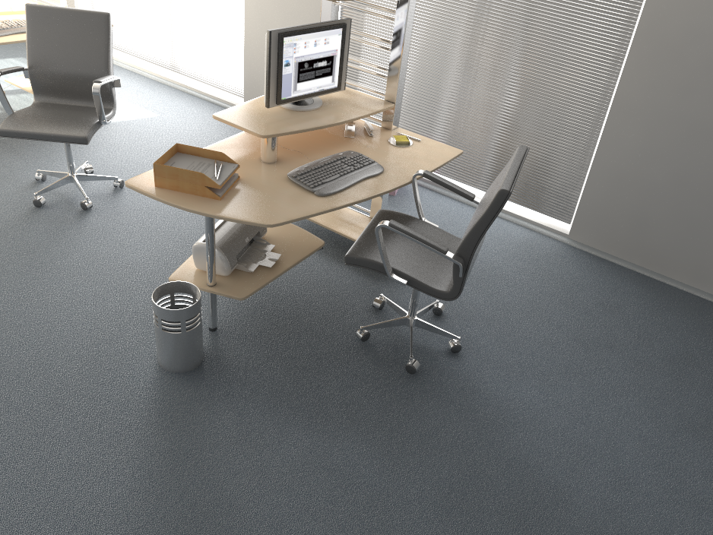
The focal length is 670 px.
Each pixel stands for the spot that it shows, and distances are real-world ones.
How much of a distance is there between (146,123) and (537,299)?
3.26 m

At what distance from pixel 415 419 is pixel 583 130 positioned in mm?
2170

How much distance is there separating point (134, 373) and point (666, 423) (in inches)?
96.7

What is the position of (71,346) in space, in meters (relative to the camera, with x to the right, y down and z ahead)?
(-1.33, 0.37, 3.16)

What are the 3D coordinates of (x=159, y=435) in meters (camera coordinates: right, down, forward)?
(-0.81, 0.69, 2.79)

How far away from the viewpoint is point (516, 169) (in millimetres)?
2765

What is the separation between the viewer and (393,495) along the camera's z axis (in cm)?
266

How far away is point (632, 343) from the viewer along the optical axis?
11.8ft

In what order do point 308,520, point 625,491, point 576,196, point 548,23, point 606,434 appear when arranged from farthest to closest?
1. point 576,196
2. point 548,23
3. point 606,434
4. point 625,491
5. point 308,520

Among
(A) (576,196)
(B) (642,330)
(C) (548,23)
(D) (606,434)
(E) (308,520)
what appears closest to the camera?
(E) (308,520)

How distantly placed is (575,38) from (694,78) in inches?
27.4

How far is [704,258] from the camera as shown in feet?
12.9

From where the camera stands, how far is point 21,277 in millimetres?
3532

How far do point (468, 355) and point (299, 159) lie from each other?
129cm

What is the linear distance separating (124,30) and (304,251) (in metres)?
3.73

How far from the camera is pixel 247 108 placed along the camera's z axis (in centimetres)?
340

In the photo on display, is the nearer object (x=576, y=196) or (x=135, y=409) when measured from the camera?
(x=135, y=409)

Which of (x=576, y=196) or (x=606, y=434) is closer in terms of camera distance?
(x=606, y=434)

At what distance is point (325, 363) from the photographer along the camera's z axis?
3228mm

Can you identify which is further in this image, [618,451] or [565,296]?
[565,296]

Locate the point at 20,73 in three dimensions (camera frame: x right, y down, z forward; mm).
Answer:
(-2869, -1657, 5778)

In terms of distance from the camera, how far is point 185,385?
9.92 feet

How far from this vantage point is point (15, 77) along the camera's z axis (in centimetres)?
535
